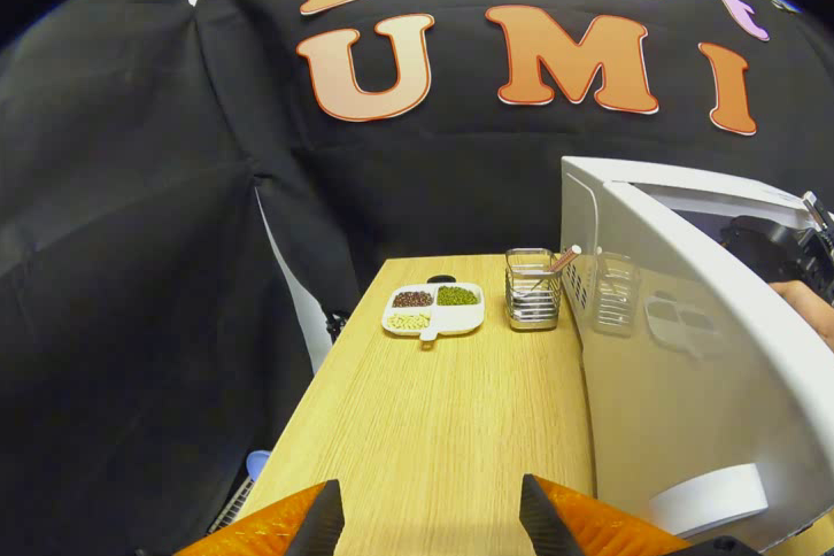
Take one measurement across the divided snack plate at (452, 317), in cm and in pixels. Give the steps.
Physical span ≈ 16.6 cm
Edge pixels: (381, 315), (483, 310)
Span in pixels = √((483 − 381)² + (315 − 310)²) = 102 px
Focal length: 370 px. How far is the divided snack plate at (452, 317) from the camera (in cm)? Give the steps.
Depth = focal length × physical span / span in pixels = 370 × 16.6 / 102 = 60.2 cm
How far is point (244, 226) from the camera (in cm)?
79.7
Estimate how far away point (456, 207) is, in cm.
82.0
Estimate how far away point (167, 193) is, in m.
0.552
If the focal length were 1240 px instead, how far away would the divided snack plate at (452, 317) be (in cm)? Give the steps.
Depth = focal length × physical span / span in pixels = 1240 × 16.6 / 102 = 201.8 cm
